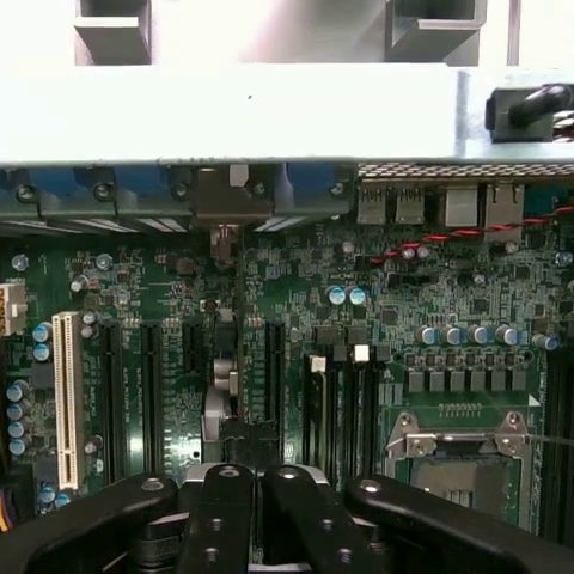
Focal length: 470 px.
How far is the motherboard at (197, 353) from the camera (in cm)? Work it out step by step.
Actual span ≈ 27.4 cm
Edges: (6, 346), (549, 366)
Apparent span = √((549 − 6)² + (366 − 346)²) = 543 px
Depth = focal length × actual span ÷ apparent span = 470 × 27.4 ÷ 543 = 23.7 cm
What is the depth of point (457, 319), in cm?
23.5
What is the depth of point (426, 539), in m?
0.090
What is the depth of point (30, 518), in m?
0.231
